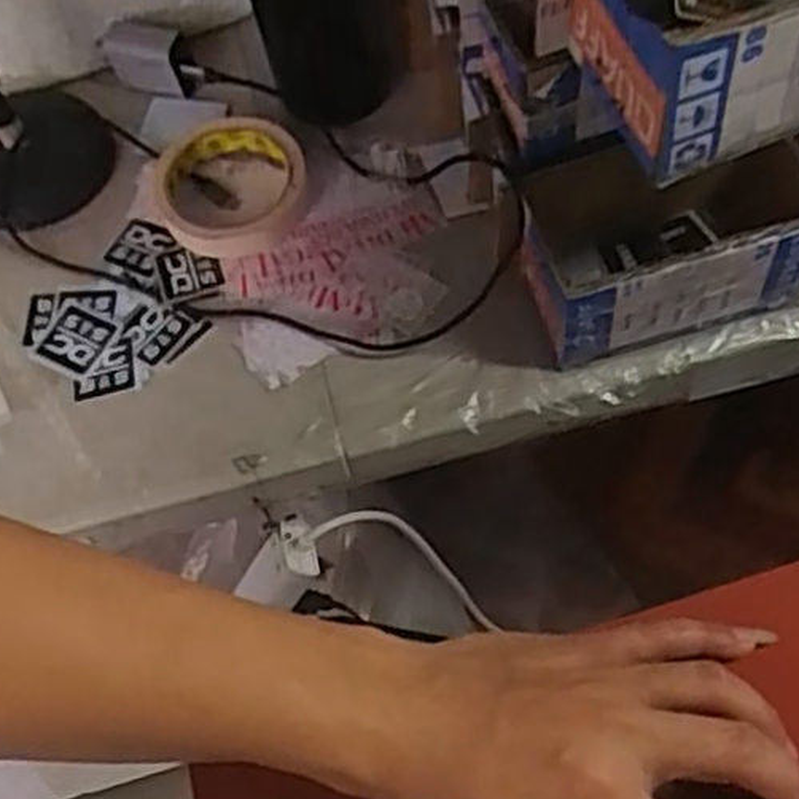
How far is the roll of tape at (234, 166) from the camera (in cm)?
62.6
